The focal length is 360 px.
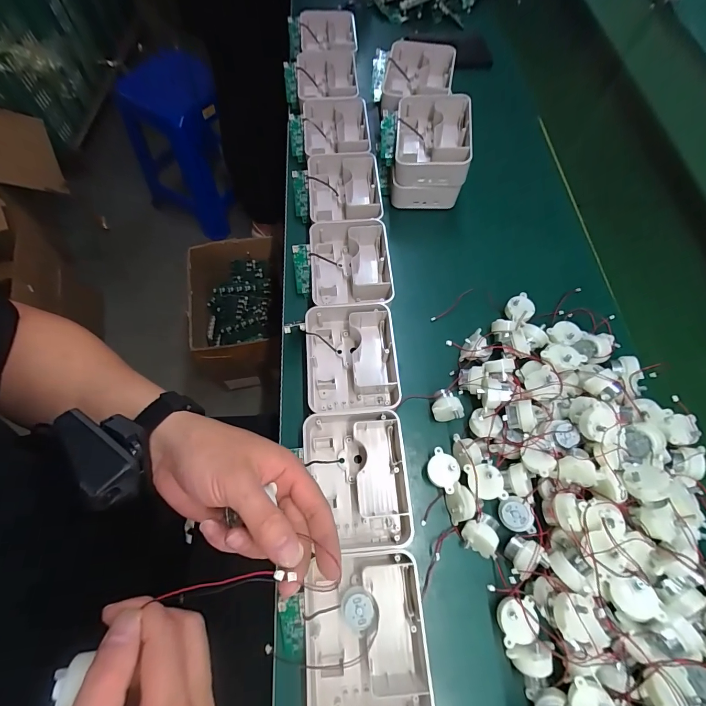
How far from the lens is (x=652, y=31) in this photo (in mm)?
781

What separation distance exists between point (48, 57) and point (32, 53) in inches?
2.16

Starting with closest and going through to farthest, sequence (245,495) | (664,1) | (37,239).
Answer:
(245,495) < (664,1) < (37,239)

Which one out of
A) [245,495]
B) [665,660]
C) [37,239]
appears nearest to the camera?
[245,495]

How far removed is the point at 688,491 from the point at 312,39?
88.1 cm

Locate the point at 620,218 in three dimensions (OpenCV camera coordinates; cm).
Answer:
(70.3, -35.2, 94.1)

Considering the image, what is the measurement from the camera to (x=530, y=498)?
35.0cm

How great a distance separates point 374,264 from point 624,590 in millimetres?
456

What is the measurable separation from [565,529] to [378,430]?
19.7 cm

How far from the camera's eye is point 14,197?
3.433 feet

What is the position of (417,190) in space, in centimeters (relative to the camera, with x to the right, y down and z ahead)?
(9.0, -22.6, 49.9)

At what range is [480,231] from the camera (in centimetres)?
56.9

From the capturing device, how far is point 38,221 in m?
1.114

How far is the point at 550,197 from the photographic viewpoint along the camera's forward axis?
0.637 meters

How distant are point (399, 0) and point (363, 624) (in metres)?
1.033

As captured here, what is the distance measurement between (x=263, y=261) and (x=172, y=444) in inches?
35.91

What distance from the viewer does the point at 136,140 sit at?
125.8cm

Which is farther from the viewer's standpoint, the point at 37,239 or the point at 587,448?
the point at 37,239

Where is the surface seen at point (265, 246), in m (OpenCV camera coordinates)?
(-0.248, -0.303, 1.021)

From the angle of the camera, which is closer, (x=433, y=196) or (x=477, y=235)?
(x=433, y=196)

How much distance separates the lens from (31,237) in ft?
3.637

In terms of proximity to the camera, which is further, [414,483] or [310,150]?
[310,150]

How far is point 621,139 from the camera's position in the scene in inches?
35.63
